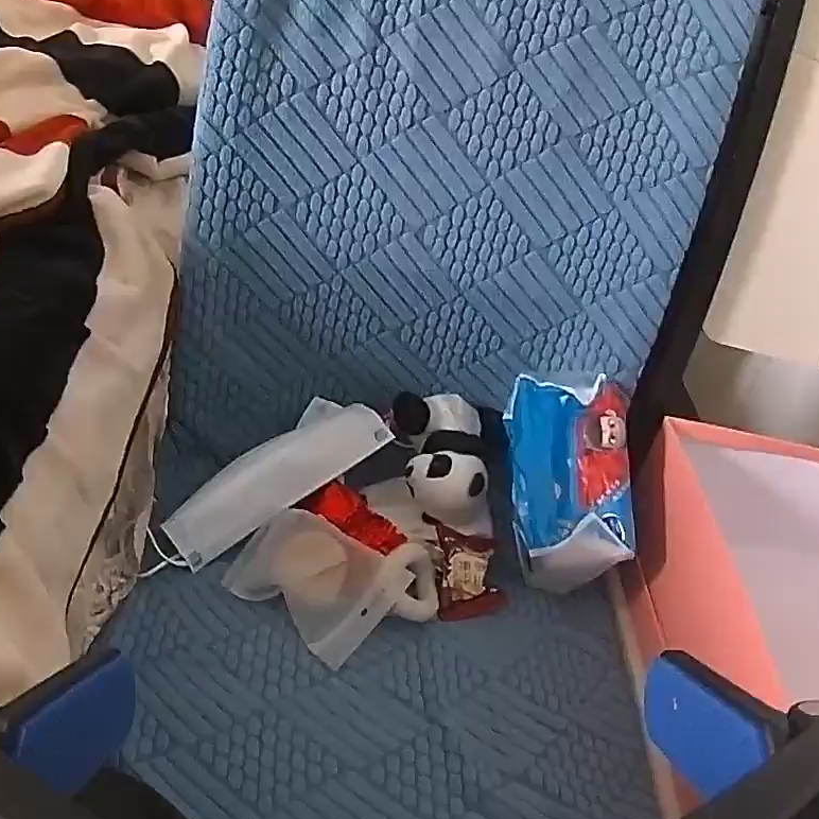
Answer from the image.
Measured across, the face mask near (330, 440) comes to five centimetres.
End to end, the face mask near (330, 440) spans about eighteen centimetres.
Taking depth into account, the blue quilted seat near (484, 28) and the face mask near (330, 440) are thirty-one centimetres apart.
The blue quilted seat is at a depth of forty-five centimetres.
